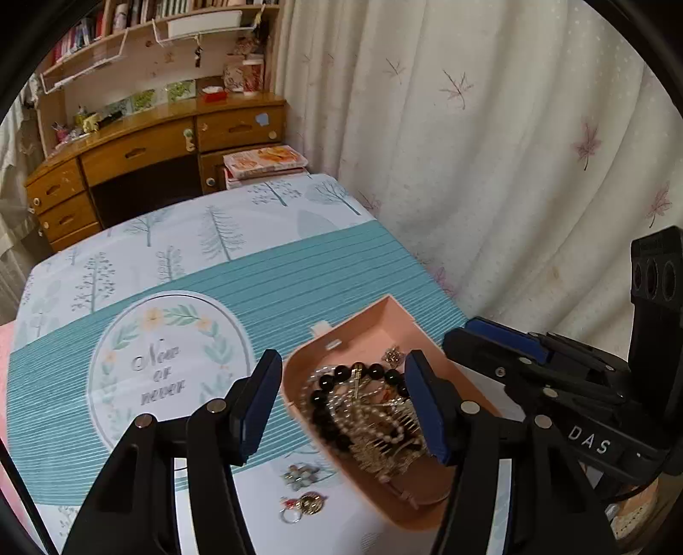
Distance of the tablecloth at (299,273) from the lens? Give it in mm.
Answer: About 306 mm from the camera.
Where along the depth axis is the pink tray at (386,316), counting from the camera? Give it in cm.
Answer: Approximately 25.4 cm.
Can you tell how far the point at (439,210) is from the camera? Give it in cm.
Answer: I'd say 41.8 cm.
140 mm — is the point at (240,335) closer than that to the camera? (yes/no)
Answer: No
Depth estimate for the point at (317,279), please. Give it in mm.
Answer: 303 mm or so.
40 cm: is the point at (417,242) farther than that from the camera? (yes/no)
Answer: Yes
